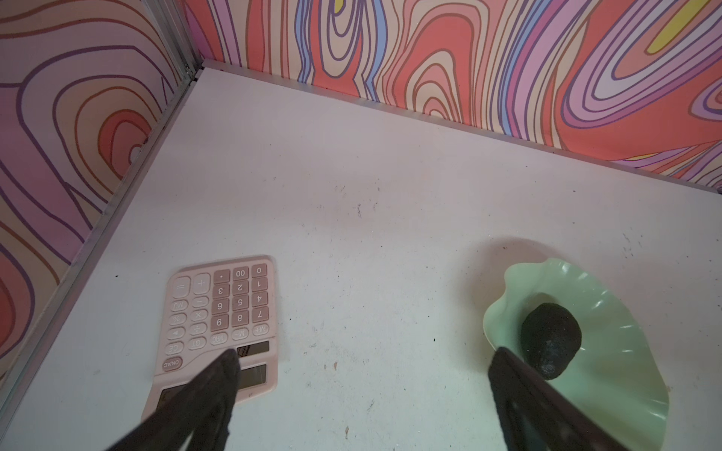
Input: Is there more horizontal room between the pale pink calculator and the right edge of the photo than between it and the left edge?
Output: Yes
Input: Which direction, left or right, do you sweep the pale pink calculator to get it closer to the gripper, as the camera sees it?
Output: Right
Input: Starting from the middle of the photo, should the arm slide left or right to avoid the pale green fruit bowl at pixel (610, 381)?
Output: Left
Input: Suppose the arm on whichever side of the frame is closer handles the pale green fruit bowl at pixel (610, 381). Is that the right-side arm?
Output: Yes
